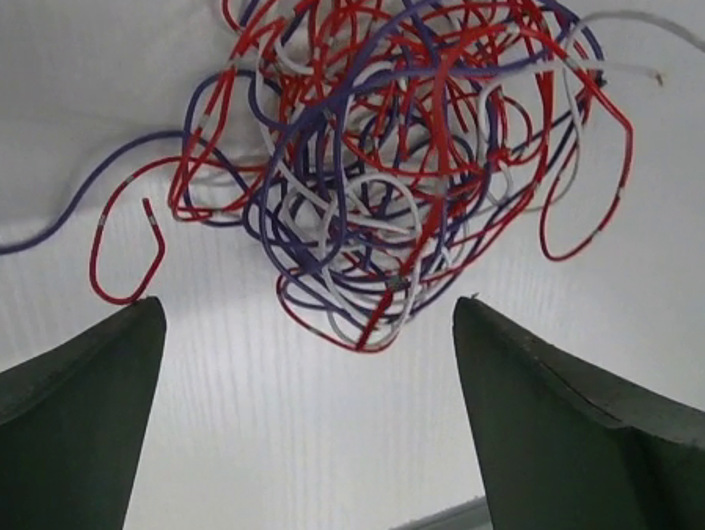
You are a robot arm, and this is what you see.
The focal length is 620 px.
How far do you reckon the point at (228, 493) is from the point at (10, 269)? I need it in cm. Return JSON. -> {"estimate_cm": 13.0}
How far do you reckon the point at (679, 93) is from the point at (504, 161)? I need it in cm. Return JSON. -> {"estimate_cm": 7.8}
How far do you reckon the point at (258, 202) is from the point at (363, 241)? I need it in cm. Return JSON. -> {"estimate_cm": 3.6}
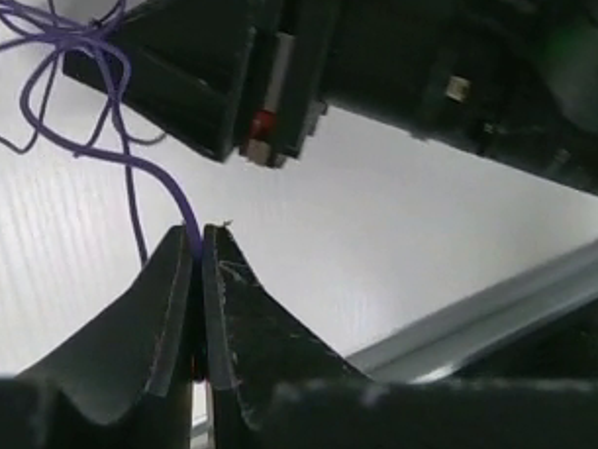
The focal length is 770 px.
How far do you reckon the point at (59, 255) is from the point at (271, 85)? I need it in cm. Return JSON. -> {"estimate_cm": 14.6}
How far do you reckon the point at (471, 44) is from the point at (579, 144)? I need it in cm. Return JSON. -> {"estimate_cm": 4.4}
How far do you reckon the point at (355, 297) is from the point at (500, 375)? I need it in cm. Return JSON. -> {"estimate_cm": 14.6}
